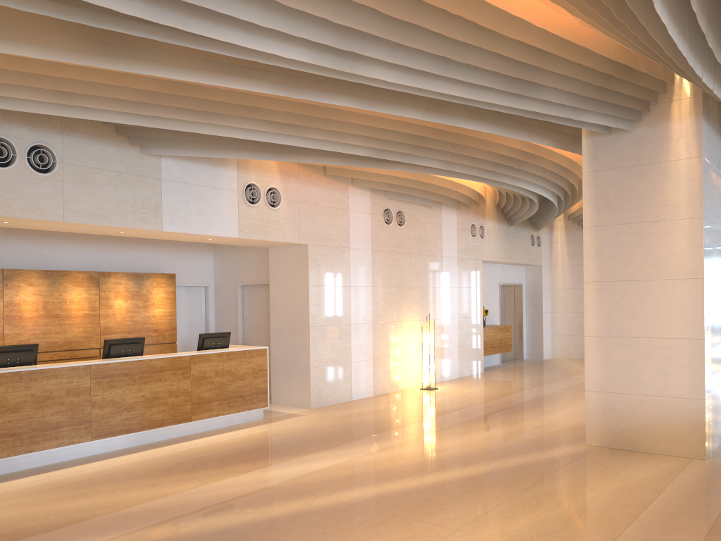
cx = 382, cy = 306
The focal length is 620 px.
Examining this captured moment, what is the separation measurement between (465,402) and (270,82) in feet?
21.2

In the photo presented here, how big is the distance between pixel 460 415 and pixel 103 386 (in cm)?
482

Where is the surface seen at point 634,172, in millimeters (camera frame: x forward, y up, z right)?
(6821, 1467, 2752)

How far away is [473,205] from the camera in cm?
1411

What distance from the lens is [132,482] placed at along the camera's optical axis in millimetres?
5965

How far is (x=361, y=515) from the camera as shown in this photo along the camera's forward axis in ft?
16.2

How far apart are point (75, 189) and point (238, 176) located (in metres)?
2.35

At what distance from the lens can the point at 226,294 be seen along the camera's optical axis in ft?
37.2

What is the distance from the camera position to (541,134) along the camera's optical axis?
723 cm

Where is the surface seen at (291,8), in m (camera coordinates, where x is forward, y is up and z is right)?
(4.41, 2.10, -0.64)

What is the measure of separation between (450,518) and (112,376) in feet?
14.5

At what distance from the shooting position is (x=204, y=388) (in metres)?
8.23

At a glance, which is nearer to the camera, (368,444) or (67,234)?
(368,444)

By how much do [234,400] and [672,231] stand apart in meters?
5.88

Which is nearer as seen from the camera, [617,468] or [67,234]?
[617,468]

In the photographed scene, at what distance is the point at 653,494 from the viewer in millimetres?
5363

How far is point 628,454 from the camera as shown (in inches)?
266

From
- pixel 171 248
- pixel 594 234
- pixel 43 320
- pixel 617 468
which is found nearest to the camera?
pixel 617 468

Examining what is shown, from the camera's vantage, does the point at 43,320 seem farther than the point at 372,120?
Yes

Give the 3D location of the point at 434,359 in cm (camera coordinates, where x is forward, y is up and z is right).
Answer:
(1187, -101, 100)

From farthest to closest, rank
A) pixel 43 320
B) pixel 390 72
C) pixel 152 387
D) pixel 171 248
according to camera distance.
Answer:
pixel 171 248 > pixel 43 320 > pixel 152 387 > pixel 390 72

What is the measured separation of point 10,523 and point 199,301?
6.77 meters

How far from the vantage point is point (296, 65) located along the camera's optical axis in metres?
4.85
